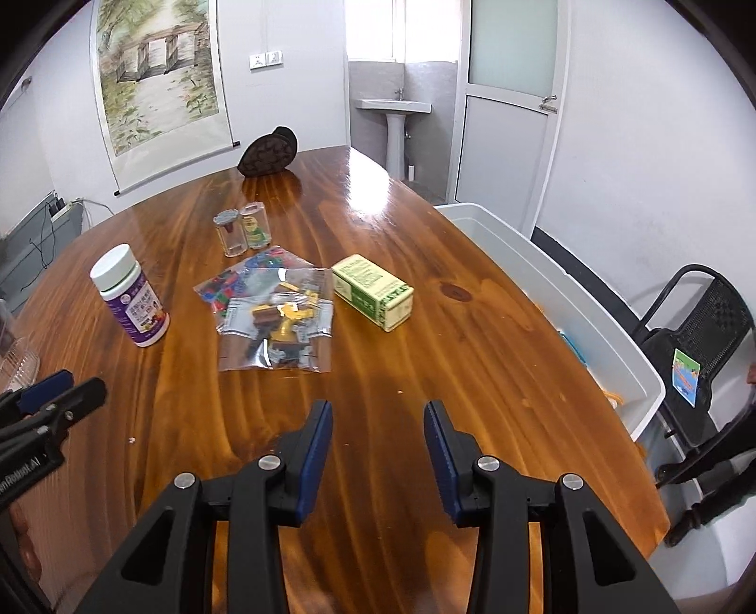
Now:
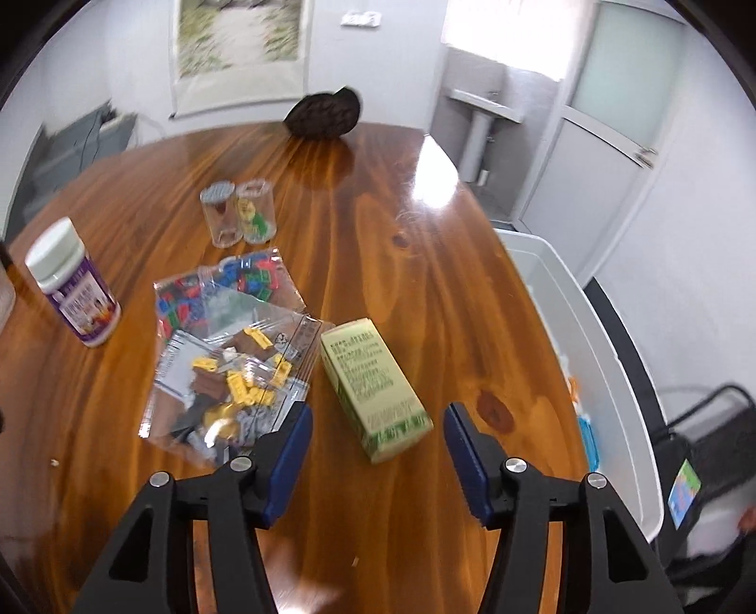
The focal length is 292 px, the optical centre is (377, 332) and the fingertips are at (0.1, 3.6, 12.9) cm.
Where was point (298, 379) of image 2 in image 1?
[325, 299]
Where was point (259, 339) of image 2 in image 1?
[291, 287]
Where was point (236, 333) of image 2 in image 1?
[275, 287]
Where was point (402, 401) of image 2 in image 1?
[391, 282]
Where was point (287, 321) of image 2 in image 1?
[305, 274]
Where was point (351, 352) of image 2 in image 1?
[353, 269]
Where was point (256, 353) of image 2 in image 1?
[293, 292]
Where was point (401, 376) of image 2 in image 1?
[386, 273]
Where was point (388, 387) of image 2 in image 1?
[381, 278]
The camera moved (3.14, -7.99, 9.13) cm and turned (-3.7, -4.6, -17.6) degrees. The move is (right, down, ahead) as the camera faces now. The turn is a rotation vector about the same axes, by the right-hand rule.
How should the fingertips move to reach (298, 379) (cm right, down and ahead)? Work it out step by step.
Same point in image 1: (325, 299)
Lens distortion: small
With the camera's turn undone = (325, 299) rotated by (3.7, 4.6, 17.6) degrees = (363, 270)
Shift in y = 270 - 379 = -109 px
Pixels from centre = 270 - 332 = -62 px
Depth = (focal length · move down - pixels from centre · move ahead) / shift = (292 · (-7.99) - (-62) · 9.13) / (-109) = (-2333.08 - (-566.06)) / (-109) = -1767.02 / (-109) = 16.2 cm
Right of the camera ≈ -4.5 cm
Down from the camera ≈ 2.7 cm
Offset = (right, down, depth) - fingertips = (-4.5, 2.7, 16.2) - (0.1, 3.6, 12.9) = (-4.6, -0.9, 3.3) cm
Between the fingers? no
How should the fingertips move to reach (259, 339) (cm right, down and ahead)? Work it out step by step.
Same point in image 1: (291, 287)
Lens distortion: small
With the camera's turn undone = (291, 287) rotated by (3.7, 4.6, 17.6) degrees = (335, 248)
Shift in y = 248 - 339 = -91 px
Pixels from centre = 248 - 332 = -84 px
Depth = (focal length · move down - pixels from centre · move ahead) / shift = (292 · (-7.99) - (-84) · 9.13) / (-91) = (-2333.08 - (-766.92)) / (-91) = -1566.16 / (-91) = 17.2 cm
Right of the camera ≈ -7.3 cm
Down from the camera ≈ 0.5 cm
Offset = (right, down, depth) - fingertips = (-7.3, 0.5, 17.2) - (0.1, 3.6, 12.9) = (-7.4, -3.1, 4.3) cm
Between the fingers? no
